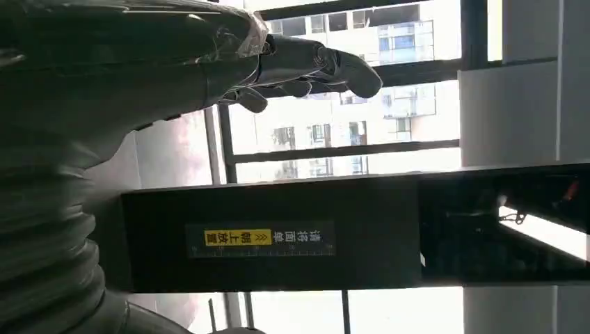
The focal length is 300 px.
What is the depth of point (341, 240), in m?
0.374
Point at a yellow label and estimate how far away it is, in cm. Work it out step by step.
Position in the image: (224, 236)
Edges: (204, 238), (271, 237)
Size in the image = √((271 - 204)² + (238 - 237)²) = 67 px
Actual size ≈ 9.1 cm
Distance = focal length × actual size / size in the image = 300 × 9.1 / 67 = 40.7 cm
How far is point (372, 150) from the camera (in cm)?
231.7
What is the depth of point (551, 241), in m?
0.341
